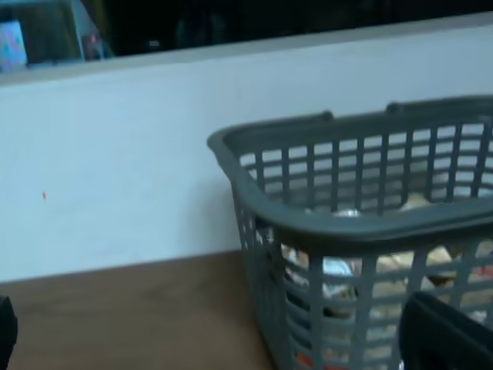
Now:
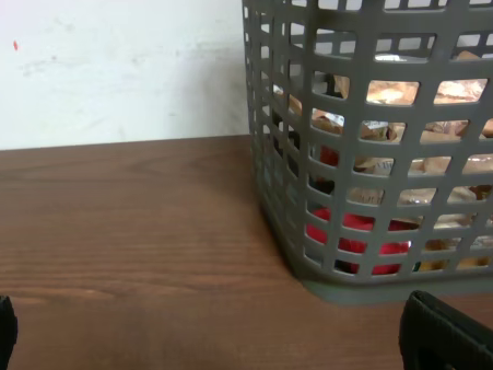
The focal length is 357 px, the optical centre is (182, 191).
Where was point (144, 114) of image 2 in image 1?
[155, 239]
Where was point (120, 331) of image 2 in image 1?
out of view
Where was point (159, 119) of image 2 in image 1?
[168, 241]
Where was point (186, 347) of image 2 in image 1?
out of view
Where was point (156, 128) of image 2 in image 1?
[166, 249]
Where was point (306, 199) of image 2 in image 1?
[293, 363]
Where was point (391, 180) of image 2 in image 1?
[351, 361]
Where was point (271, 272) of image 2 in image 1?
out of view
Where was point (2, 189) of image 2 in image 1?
[36, 324]
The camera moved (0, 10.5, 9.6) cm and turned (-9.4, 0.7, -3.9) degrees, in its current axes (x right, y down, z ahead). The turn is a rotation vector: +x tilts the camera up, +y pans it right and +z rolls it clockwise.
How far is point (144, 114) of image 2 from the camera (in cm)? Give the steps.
Match in image 1: (155, 239)
Lens distortion: small
Corrected for the turn = (155, 239) rotated by (9.4, -0.7, 3.9) degrees = (150, 178)
Shift in y = 178 − 114 = 64 px
Pixels from centre = 178 − 191 = -13 px
Depth = (focal length × move down − pixels from centre × move ahead) / shift = (357 × 10.5 − (-13) × 9.6) / 64 = (3748.5 − (-124.8)) / 64 = 3873.3 / 64 = 60.5 cm
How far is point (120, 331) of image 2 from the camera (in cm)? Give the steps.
Match in image 1: out of view, so can't triangulate
Estimated depth ≈ 28.9 cm
